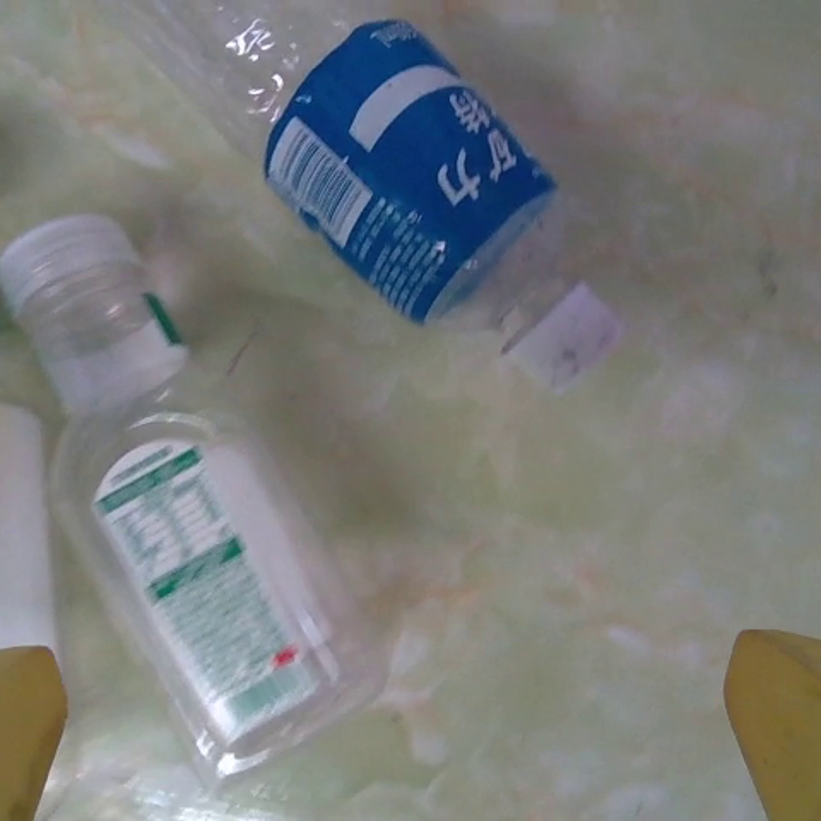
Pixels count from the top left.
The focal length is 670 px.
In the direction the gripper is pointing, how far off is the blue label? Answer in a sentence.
The blue label is 11.8 cm ahead.
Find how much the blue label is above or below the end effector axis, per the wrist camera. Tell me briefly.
6.0 cm up relative to the gripper axis.
